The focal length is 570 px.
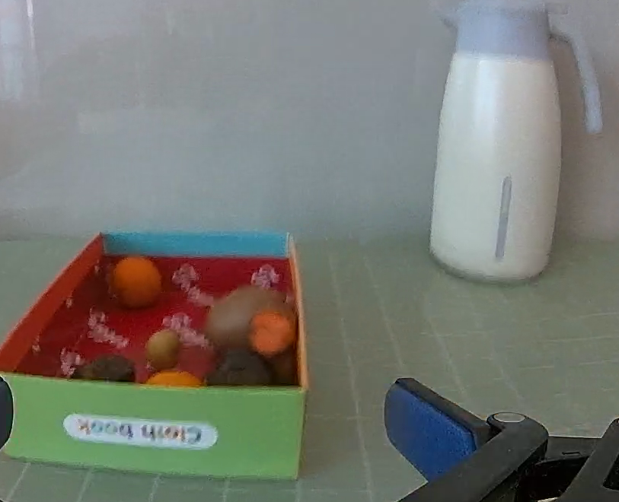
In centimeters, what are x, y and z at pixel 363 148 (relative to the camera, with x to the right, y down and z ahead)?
(6.1, -11.0, 61.5)

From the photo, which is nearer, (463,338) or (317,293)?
(463,338)

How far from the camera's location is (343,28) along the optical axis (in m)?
0.57

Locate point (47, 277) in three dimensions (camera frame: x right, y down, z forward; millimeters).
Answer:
(-248, 26, 503)

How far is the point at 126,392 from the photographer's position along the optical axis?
25.1 centimetres

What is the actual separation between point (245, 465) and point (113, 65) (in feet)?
1.56

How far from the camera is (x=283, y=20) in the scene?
570 millimetres

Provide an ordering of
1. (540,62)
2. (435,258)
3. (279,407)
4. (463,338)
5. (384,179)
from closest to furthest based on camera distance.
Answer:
(279,407) < (463,338) < (540,62) < (435,258) < (384,179)

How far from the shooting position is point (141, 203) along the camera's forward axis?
629 millimetres

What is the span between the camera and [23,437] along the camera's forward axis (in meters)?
0.26

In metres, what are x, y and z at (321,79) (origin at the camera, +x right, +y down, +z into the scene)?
(0.017, -0.182, 0.591)

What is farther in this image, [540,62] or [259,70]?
[259,70]

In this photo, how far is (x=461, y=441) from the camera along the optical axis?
0.346 feet

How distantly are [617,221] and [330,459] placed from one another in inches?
21.00

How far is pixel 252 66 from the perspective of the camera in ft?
1.92

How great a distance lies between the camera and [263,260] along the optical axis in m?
0.48

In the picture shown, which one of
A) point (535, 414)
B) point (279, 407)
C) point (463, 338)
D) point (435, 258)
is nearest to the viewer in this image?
point (279, 407)

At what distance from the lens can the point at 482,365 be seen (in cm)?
39.3

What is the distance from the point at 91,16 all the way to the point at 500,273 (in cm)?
50.4

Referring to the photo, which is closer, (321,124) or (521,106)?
(521,106)

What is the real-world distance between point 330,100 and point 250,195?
5.41 inches

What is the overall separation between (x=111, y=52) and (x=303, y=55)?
211 mm

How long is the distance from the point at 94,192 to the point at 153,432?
43.1 cm
